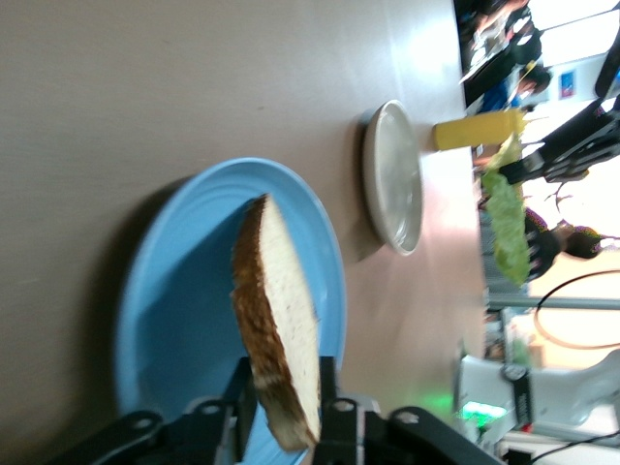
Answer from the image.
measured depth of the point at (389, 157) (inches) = 21
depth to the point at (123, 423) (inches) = 4
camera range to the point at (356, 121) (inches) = 17
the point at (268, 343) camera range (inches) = 6
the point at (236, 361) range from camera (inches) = 9
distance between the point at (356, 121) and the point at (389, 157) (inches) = 4
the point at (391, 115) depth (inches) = 20
